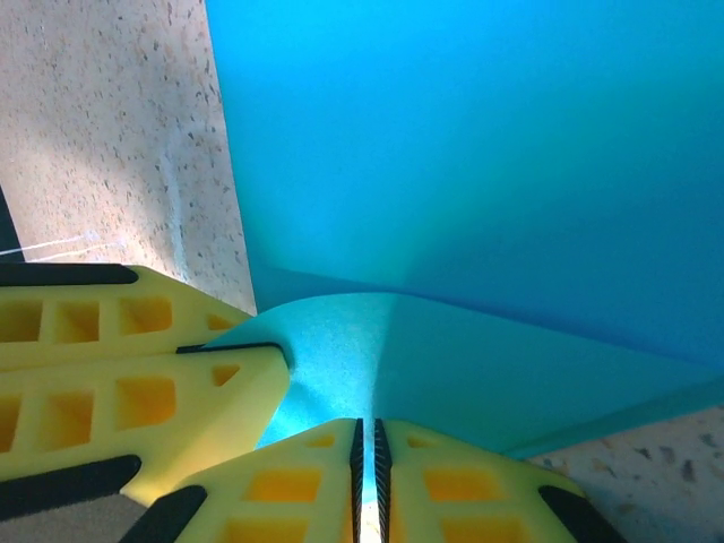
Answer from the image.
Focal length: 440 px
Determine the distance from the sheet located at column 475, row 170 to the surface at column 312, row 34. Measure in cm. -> 3.9
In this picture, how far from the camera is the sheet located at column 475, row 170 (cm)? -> 6.1
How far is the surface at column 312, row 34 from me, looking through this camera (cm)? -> 7.5
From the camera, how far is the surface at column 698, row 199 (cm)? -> 4.4
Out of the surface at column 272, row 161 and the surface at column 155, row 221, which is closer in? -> surface at column 272, row 161
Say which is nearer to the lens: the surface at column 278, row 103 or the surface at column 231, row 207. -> surface at column 278, row 103
